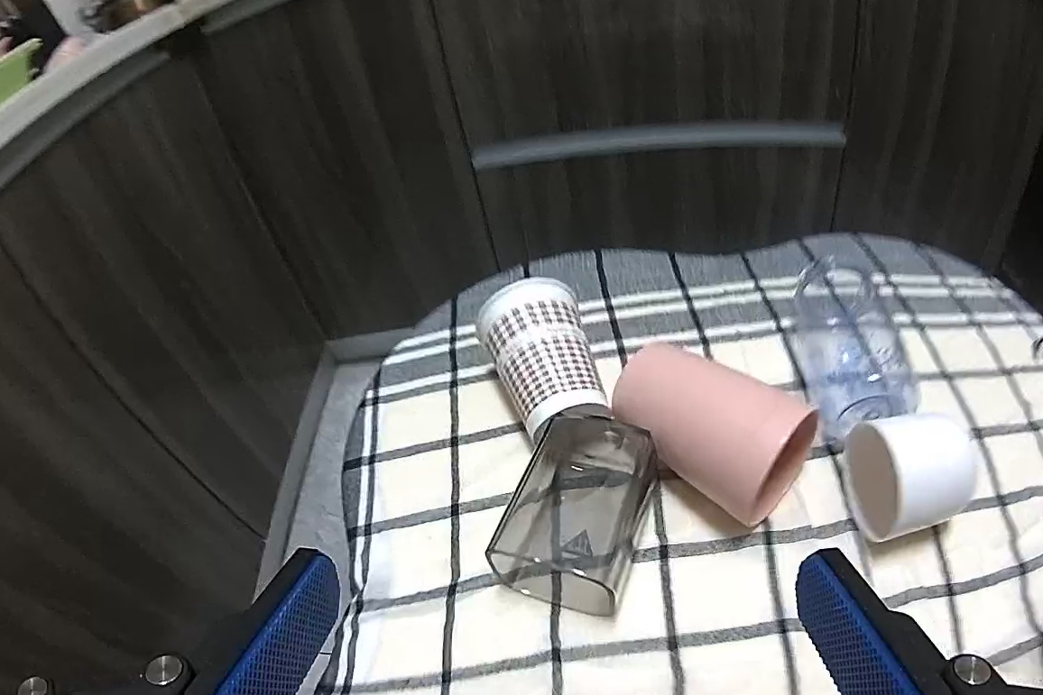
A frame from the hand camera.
- width of the houndstooth paper cup @ (530, 332): 5.9 centimeters
- the houndstooth paper cup @ (530, 332)/the pink cup @ (736, 437) farther from lens: the houndstooth paper cup
- the pink cup @ (736, 437) real width: 6.6 centimeters
